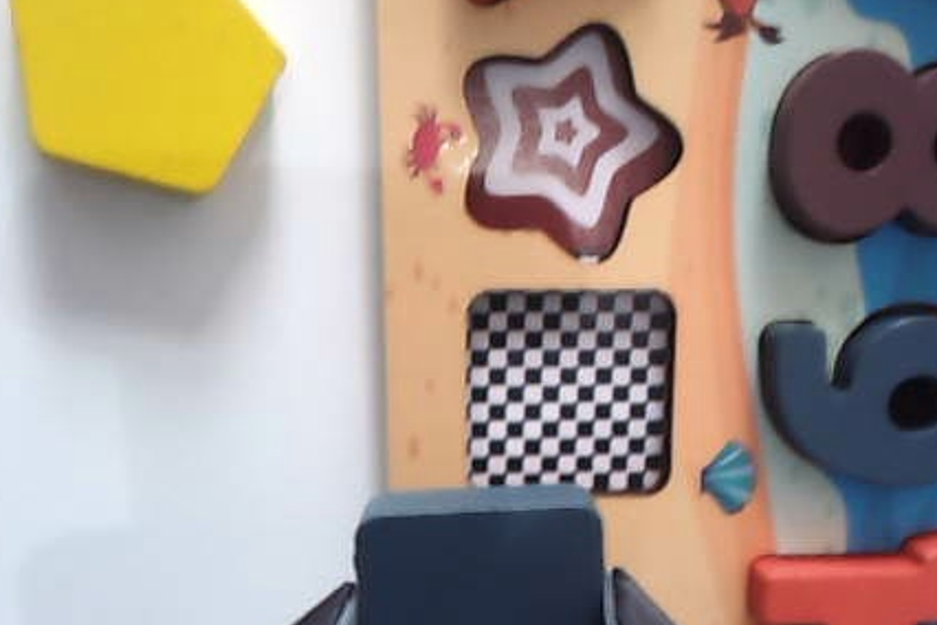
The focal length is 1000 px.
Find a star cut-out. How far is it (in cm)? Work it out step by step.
Pixel: (570, 188)
Edge pixels: (468, 183), (667, 119)
Size in the image = sqrt((667 - 468)^2 + (183 - 119)^2) = 209 px
Actual size: about 3.4 cm
Depth = focal length * actual size / size in the image = 1000 * 3.4 / 209 = 16.3 cm
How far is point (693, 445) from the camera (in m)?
0.17
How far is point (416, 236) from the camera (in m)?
0.16
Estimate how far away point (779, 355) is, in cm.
16.2
